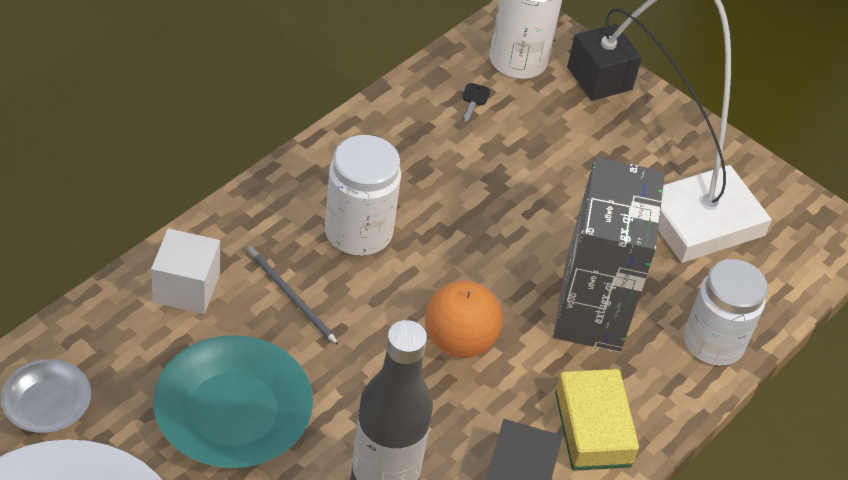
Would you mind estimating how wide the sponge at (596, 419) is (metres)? The sponge at (596, 419) has a width of 0.06 meters.
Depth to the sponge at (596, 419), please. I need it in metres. The distance between the lens and the sponge at (596, 419) is 1.45 meters.
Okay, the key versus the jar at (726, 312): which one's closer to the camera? Between the jar at (726, 312) and the key, the nearer to the camera turns out to be the jar.
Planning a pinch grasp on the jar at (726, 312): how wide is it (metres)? Measured across, the jar at (726, 312) comes to 0.06 meters.
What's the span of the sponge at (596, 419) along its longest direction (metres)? From one end to the other, the sponge at (596, 419) is roughly 0.09 meters.
